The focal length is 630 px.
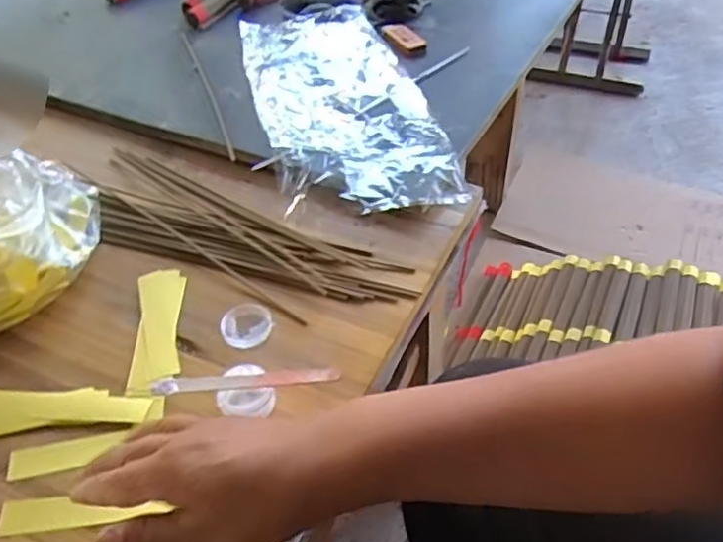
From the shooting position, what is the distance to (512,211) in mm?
1154

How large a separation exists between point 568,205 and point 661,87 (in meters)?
0.566

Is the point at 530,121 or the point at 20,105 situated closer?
the point at 20,105

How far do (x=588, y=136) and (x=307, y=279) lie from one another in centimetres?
105.1

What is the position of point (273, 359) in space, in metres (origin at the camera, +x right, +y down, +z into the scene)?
(-0.064, 0.065, 0.469)

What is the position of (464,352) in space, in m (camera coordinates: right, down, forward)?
(0.157, 0.125, 0.959)

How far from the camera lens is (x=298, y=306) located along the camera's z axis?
19.83 inches

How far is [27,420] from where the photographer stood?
0.438 meters

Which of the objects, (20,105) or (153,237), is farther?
(20,105)

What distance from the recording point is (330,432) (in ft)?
0.959

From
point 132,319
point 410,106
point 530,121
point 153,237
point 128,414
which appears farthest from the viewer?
point 530,121

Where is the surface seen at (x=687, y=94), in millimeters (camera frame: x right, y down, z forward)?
(767, -415, 1440)

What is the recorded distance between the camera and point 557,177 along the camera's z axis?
4.059 feet

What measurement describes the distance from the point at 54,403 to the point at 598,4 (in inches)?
60.45

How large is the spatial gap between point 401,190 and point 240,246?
0.493ft

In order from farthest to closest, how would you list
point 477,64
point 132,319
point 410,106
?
1. point 477,64
2. point 410,106
3. point 132,319

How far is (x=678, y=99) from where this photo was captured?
4.699ft

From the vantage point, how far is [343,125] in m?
0.629

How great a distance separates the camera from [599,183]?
1.227 m

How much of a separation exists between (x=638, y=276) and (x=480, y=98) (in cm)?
38.4

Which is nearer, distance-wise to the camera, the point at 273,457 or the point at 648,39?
the point at 273,457

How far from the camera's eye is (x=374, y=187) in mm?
574

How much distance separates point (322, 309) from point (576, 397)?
0.256 metres
